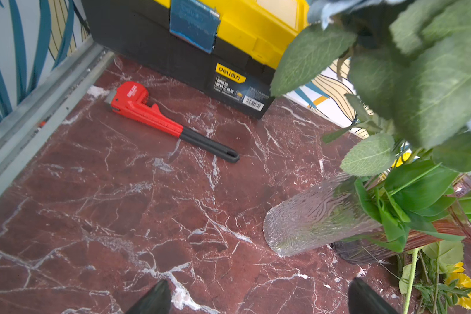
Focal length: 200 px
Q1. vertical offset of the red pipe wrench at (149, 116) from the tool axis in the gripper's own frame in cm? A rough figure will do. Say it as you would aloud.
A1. two centimetres up

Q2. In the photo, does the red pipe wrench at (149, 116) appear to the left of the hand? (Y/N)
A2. Y

